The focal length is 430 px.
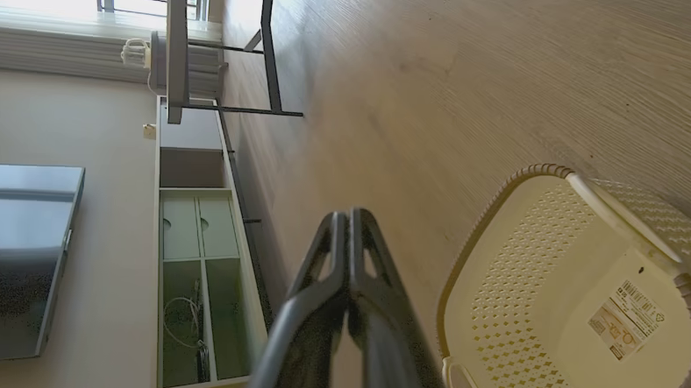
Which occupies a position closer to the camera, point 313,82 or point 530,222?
point 530,222

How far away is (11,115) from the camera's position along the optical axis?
8.395ft

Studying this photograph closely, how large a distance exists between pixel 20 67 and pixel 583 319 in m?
3.717

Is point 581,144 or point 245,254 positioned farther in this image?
point 245,254

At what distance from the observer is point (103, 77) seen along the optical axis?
10.394 ft

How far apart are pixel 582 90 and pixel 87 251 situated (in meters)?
2.037

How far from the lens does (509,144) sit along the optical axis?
0.643 meters

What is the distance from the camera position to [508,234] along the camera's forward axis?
0.447 metres

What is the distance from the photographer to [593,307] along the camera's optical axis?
505 millimetres

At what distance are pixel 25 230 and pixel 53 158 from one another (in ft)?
2.179

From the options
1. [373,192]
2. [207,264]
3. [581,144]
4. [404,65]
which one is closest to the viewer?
[581,144]

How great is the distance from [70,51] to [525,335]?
3511mm

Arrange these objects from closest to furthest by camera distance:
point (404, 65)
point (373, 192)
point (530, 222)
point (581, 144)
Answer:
point (530, 222), point (581, 144), point (404, 65), point (373, 192)

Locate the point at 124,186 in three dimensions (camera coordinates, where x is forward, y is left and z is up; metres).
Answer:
(2.310, 1.173, 0.038)

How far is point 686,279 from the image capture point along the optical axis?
30.1cm

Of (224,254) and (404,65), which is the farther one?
(224,254)

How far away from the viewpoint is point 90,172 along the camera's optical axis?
2.317 m

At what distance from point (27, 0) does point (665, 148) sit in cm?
389.0

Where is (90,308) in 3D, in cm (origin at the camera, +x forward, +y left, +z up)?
(172.9, 99.4, -44.7)

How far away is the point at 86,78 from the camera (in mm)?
3117

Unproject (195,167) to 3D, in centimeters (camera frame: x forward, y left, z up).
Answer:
(230.1, 79.7, 14.0)

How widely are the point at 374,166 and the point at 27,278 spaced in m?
1.460

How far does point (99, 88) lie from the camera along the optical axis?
301.2 cm
